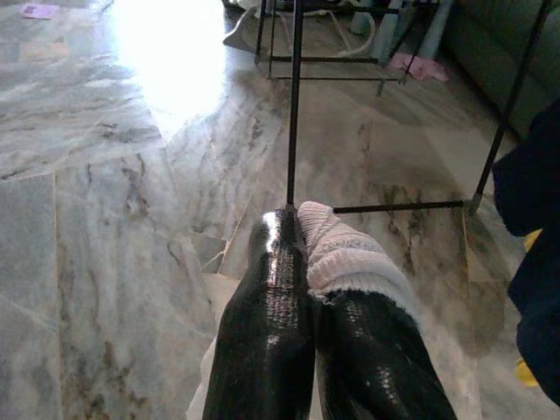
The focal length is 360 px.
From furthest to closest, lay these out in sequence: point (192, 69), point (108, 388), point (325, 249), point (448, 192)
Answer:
point (192, 69) > point (448, 192) > point (108, 388) > point (325, 249)

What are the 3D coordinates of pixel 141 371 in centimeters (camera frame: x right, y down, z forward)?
(-26.9, 31.0, 67.0)

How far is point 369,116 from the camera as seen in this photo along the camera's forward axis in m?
1.222

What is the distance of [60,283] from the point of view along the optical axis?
75.8 cm

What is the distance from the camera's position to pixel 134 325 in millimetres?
720

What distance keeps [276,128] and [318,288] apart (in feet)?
3.635

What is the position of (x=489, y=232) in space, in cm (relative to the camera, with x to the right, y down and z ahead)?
(57.2, 6.3, 96.5)

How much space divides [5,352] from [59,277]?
16.2 cm

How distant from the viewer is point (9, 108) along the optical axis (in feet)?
3.506

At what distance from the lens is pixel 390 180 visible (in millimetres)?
1043

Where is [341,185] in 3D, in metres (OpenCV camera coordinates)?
(0.171, -0.070, 1.012)

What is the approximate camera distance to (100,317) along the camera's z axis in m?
0.723

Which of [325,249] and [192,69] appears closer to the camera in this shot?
[325,249]

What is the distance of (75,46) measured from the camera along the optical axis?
1.306 metres

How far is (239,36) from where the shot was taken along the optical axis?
1304 mm

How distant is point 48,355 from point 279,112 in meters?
0.909

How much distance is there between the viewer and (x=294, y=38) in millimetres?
685

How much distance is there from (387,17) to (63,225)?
1.308 m

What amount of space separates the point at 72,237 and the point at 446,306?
2.931 feet

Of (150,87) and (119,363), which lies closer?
(119,363)

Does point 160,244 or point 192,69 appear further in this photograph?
point 192,69

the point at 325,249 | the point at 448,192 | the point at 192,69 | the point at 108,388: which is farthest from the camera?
the point at 192,69

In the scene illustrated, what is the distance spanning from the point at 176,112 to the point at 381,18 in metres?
0.892
